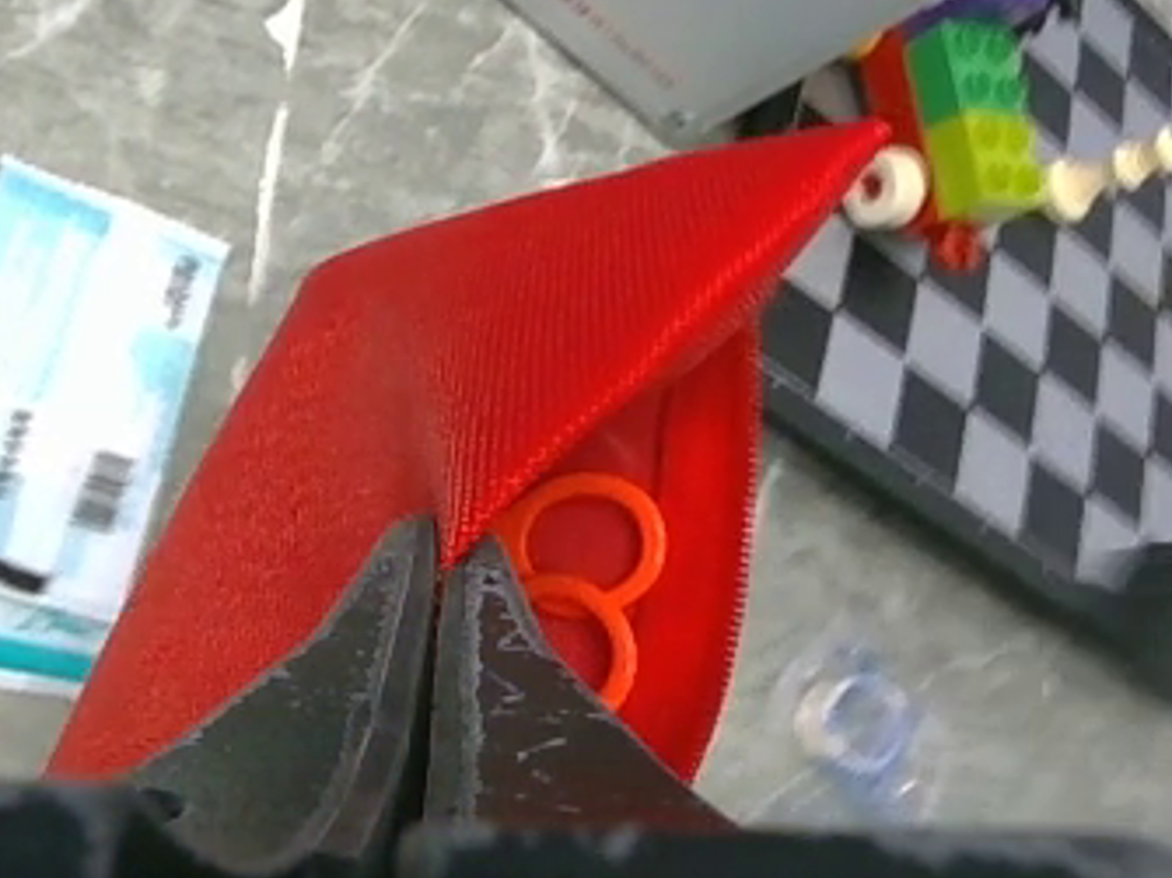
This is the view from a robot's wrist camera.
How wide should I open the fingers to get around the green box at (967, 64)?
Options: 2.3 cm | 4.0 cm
4.0 cm
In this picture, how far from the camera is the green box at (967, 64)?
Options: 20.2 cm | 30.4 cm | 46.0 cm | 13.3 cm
46.0 cm
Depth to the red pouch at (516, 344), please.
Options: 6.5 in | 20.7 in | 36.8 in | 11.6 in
6.5 in
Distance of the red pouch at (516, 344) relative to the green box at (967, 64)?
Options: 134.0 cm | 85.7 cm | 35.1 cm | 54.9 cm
35.1 cm
